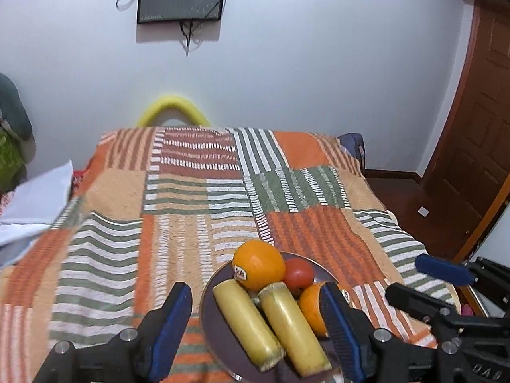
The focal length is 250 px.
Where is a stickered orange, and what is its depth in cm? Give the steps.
Location: (256, 262)
Edges: (234, 275), (280, 253)
Size in the image = sqrt((280 - 234)^2 + (275 - 253)^2) = 51 px
Actual size ≈ 5.9 cm
Distance from the camera = focal length * actual size / size in the image = 250 * 5.9 / 51 = 28.9 cm
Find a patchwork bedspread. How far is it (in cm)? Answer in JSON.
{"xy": [164, 206], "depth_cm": 40.9}
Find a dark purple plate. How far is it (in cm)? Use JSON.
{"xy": [223, 345], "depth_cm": 24.4}
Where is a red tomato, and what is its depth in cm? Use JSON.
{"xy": [299, 271], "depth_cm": 29.8}
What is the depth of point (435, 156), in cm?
169.0
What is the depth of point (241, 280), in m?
0.27
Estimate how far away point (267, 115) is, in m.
1.33
